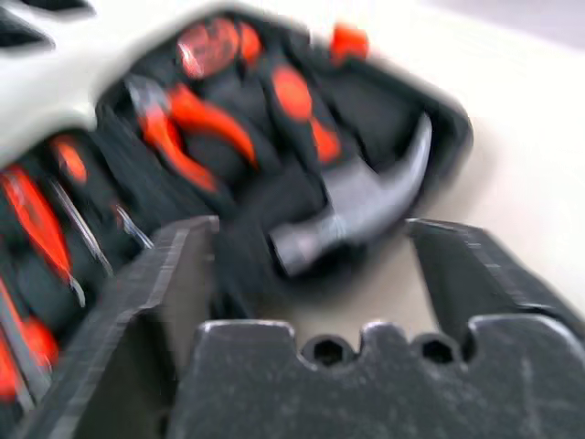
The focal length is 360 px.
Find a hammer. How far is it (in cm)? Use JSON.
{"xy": [368, 200], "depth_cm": 18.5}
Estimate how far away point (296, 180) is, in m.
0.200
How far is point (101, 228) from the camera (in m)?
0.217
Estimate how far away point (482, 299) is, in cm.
6.7
